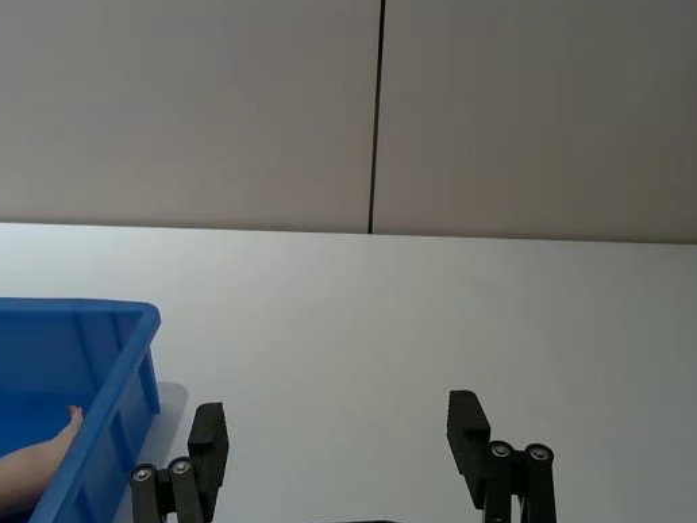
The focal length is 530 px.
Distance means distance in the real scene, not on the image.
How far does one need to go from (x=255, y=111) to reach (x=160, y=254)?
0.552 feet

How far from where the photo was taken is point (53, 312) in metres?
0.312

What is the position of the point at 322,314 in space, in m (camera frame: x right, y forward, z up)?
(-0.022, 0.438, -0.044)

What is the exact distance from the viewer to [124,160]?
54.4cm

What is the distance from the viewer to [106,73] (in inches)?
19.80

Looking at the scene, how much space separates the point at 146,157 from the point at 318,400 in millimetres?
333

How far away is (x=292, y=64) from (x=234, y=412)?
0.321 meters

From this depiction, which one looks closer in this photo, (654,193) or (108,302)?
(108,302)

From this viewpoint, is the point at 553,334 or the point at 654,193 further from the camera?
the point at 654,193

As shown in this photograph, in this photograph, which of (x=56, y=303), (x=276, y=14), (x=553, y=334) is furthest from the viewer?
(x=276, y=14)

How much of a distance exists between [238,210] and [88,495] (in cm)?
37.6

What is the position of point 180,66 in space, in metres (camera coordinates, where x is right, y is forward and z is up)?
(-0.159, 0.498, 0.184)

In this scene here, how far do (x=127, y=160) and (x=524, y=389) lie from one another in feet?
1.435

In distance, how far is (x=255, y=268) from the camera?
0.499 meters

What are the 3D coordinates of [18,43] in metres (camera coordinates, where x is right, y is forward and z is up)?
(-0.314, 0.492, 0.207)

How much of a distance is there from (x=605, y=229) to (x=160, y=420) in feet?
1.546

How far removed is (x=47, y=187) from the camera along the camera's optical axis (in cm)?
56.0

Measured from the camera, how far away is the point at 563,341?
421 mm

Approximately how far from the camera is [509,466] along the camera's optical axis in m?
0.147

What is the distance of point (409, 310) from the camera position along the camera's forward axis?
1.472ft

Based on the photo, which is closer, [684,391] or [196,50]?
[684,391]

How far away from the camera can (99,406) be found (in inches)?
9.68

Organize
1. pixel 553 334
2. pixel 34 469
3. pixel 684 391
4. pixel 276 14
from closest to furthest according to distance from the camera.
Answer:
1. pixel 34 469
2. pixel 684 391
3. pixel 553 334
4. pixel 276 14
